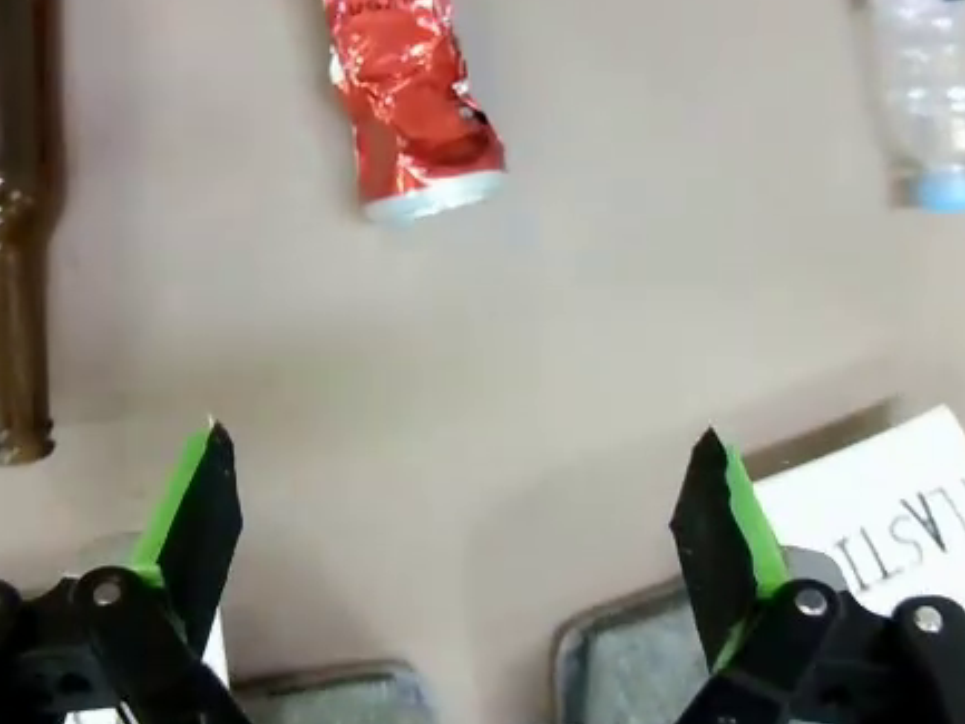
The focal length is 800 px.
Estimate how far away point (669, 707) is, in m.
0.285
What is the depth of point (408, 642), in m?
0.313
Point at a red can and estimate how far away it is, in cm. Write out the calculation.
Pixel: (429, 148)
Edges: (333, 42), (452, 14)
Apparent span = sqrt((452 - 333)^2 + (42 - 14)^2) = 122 px
Actual span: about 4.2 cm
Depth = focal length * actual span / apparent span = 800 * 4.2 / 122 = 27.5 cm
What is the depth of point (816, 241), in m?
0.361
